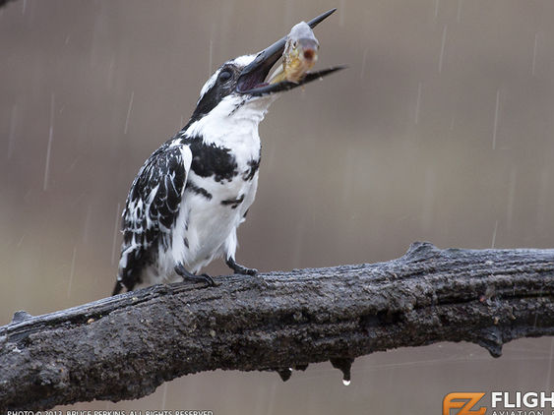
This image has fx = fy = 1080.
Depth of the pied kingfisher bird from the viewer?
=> roughly 59.1 centimeters
